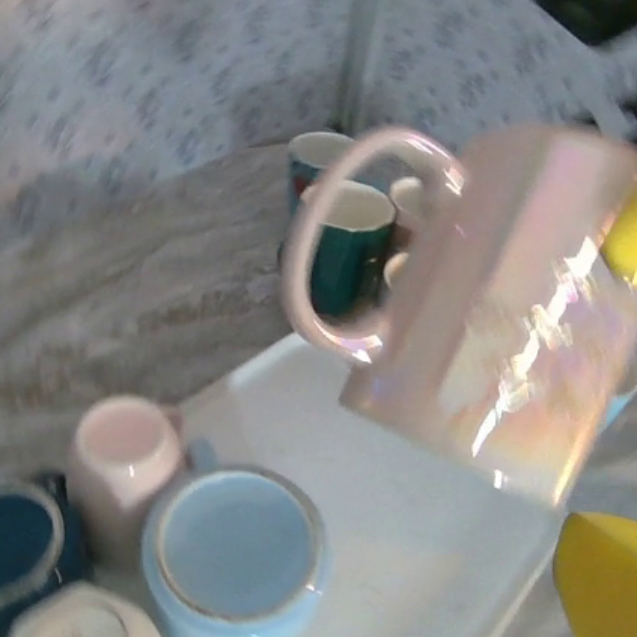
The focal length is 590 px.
(1) Would pushing the light blue mug at (240, 559) toward the pale pink mug at (122, 455) send it rightward in this image? Return JSON.
Solution: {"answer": "no"}
(2) Sweeping the light blue mug at (240, 559) closer to the dark blue mug at (14, 536): fingers go on which side of the light blue mug at (240, 559), left or right, in the camera view? Return JSON.
Solution: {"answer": "right"}
(3) If the dark blue mug at (14, 536) were nudged away from the picture's centre line, which way would it travel, right or left? Return JSON.
Solution: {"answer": "left"}
